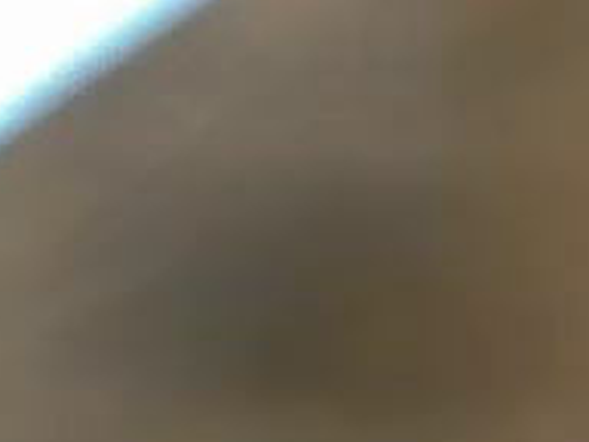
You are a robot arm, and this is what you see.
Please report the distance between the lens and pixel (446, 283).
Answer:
around 15.7 in
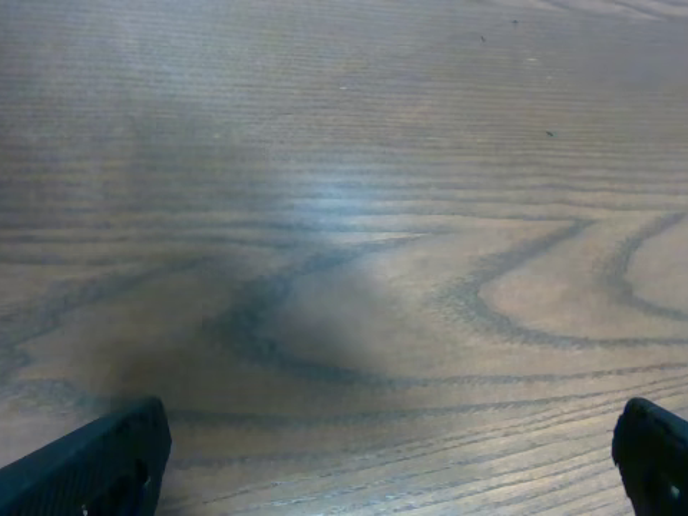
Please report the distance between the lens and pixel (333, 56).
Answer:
around 10.8 in
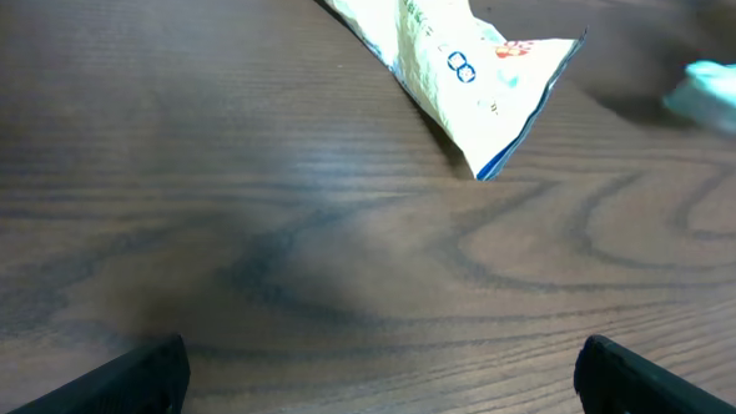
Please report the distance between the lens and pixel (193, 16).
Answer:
around 9.9 in
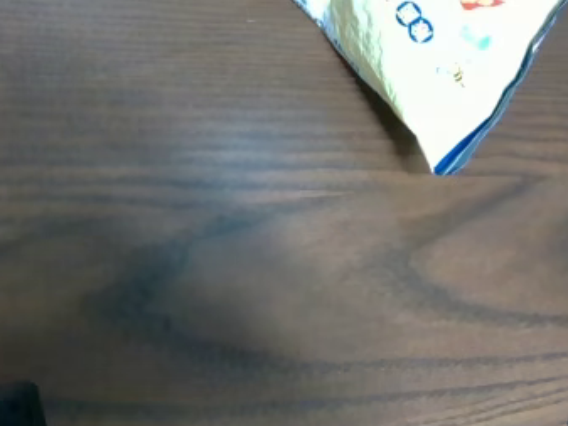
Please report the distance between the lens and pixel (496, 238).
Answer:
around 9.9 in
